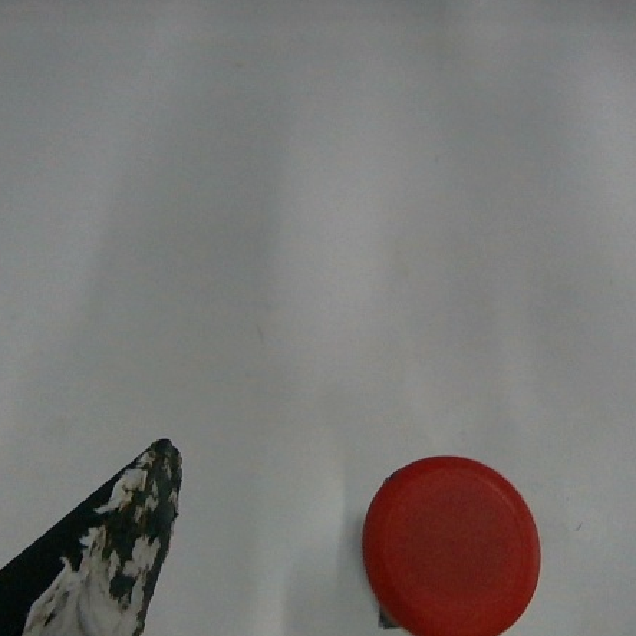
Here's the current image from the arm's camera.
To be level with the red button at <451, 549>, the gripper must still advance 0.9 centimeters.
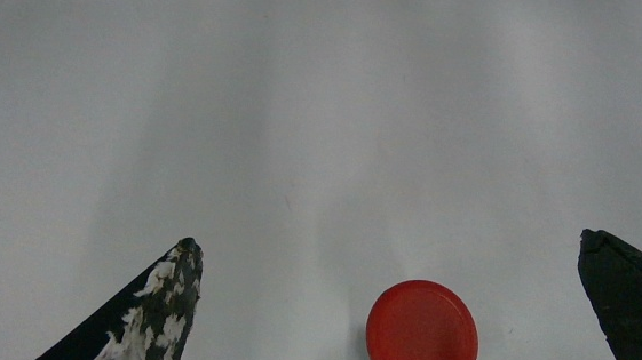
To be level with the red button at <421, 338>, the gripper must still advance 2.8 centimeters.
